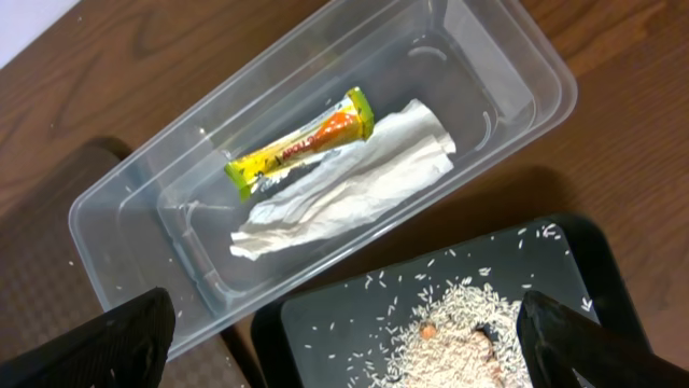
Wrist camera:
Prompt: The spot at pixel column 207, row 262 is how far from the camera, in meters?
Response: 0.336 meters.

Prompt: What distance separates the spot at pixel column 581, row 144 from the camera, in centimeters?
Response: 27.2 centimeters.

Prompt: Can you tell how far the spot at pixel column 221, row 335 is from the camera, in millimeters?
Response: 337 millimeters.

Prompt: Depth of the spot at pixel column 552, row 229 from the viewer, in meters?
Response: 0.271 meters.

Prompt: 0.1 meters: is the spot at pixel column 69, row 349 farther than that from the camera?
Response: No.

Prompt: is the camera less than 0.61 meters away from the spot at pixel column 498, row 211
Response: Yes.

